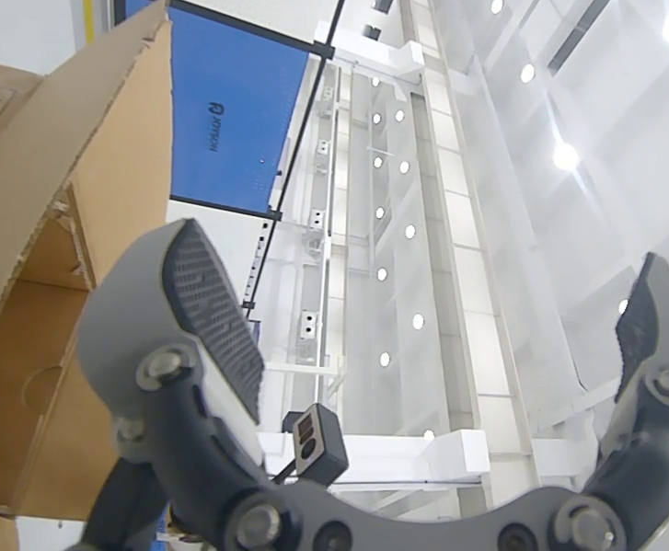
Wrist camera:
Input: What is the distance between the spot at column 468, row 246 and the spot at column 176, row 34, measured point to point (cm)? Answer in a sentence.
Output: From the spot at column 468, row 246 to the spot at column 176, row 34 it is 431.4 cm.
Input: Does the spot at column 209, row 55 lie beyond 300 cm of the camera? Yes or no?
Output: No.
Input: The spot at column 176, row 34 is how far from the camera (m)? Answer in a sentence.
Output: Measured from the camera, the spot at column 176, row 34 is 2.366 m away.
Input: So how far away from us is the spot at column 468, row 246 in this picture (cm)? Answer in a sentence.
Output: The camera is separated from the spot at column 468, row 246 by 567.8 cm.
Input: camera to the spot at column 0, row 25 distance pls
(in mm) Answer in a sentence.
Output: The camera is separated from the spot at column 0, row 25 by 1629 mm.
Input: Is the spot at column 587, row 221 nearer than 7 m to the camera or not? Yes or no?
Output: Yes.
